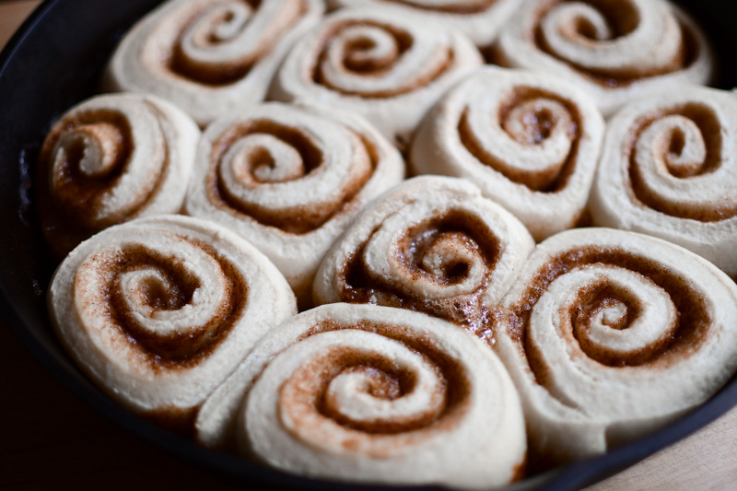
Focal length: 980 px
Measured point to point, the brown sugar swirl at (379, 400) and pixel (573, 241) are 8 cm apart.
The camera's distance to the brown sugar swirl at (379, 400) comes out to 26 cm.
The direct distance between pixel (601, 316) and pixel (574, 377) works out to 2 cm.
Pixel (601, 316) is at a depth of 28 cm.
The depth of pixel (573, 241) is 30 cm.
The camera is separated from pixel (574, 377) by 27 cm.
Pixel (574, 360) lies at roughly 27 cm from the camera.
